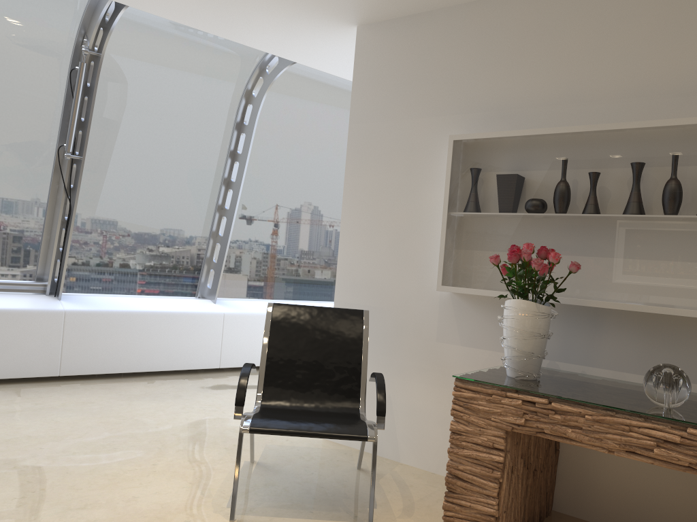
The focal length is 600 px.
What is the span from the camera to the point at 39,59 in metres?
4.98

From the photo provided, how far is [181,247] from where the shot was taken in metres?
6.28

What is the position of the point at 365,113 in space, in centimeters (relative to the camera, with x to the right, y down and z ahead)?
(11, -102, 415)

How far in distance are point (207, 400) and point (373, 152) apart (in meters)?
2.51

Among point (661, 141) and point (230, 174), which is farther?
point (230, 174)

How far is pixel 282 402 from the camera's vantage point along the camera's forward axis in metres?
3.40

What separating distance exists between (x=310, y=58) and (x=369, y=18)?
1.01 metres

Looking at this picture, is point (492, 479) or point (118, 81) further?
point (118, 81)

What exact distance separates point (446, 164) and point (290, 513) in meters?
2.19

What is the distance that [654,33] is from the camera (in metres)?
3.07

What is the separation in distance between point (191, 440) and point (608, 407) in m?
2.63

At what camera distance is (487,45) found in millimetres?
3625

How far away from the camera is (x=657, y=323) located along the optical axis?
2987 millimetres

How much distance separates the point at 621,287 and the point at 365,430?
1.42 metres

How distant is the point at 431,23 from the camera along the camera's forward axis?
3.87 meters

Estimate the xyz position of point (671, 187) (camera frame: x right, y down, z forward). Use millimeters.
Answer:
(1515, -346, 2831)

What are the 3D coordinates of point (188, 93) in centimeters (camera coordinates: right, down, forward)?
(-154, -161, 579)

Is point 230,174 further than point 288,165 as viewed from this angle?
No

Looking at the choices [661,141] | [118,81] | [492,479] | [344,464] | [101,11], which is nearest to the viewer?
[492,479]

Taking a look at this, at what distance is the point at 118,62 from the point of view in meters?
5.31

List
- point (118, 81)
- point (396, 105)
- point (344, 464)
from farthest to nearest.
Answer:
point (118, 81), point (396, 105), point (344, 464)

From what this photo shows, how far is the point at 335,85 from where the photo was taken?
6.47 m

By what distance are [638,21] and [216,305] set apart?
466 centimetres
